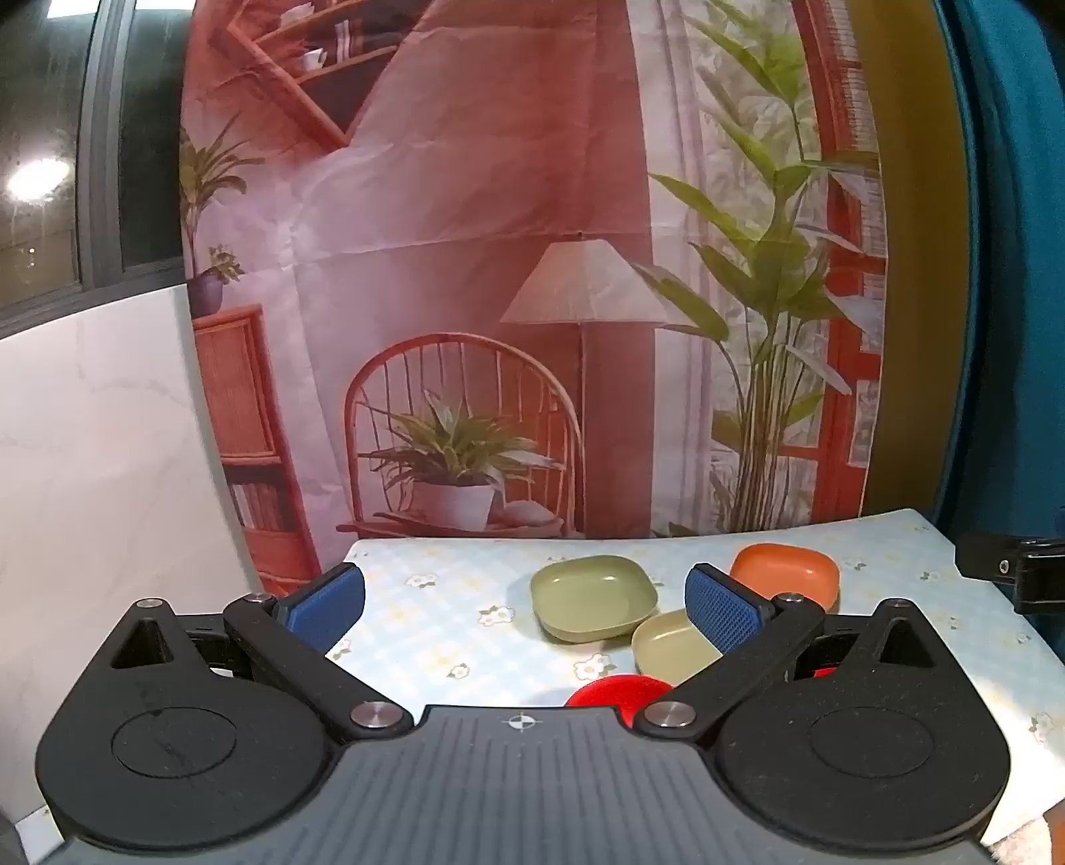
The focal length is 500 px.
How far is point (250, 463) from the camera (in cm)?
86.5
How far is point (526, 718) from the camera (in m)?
0.060
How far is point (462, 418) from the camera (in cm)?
77.3
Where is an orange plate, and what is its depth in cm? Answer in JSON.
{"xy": [771, 569], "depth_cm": 58.8}
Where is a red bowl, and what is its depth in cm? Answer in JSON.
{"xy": [626, 692], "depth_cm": 40.2}
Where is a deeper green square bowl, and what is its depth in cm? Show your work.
Pixel: (590, 599)
Edge pixels: (534, 609), (654, 587)
Size in the image = √((654 − 534)² + (609 − 587)²) = 122 px
Actual size ≈ 14.6 cm
Distance from the camera = focal length × actual size / size in the image = 500 × 14.6 / 122 = 59.8 cm
